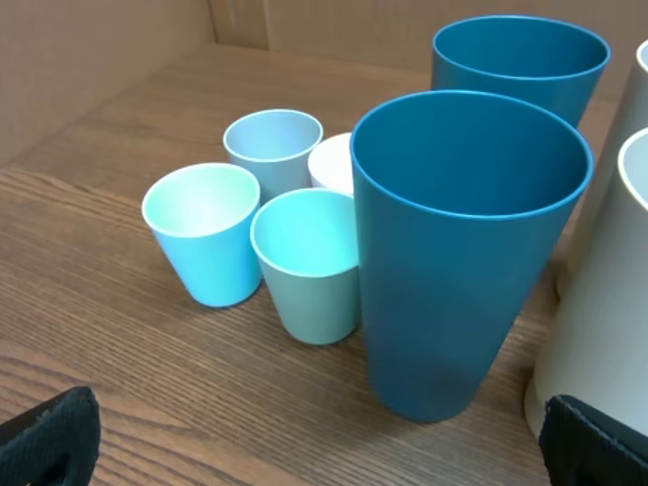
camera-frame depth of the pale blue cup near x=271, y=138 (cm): 38.5
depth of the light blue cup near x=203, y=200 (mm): 331
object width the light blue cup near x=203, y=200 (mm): 57
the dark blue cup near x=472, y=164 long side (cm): 14.4
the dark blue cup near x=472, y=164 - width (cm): 7.9
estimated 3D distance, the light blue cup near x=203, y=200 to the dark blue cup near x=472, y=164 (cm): 19.5
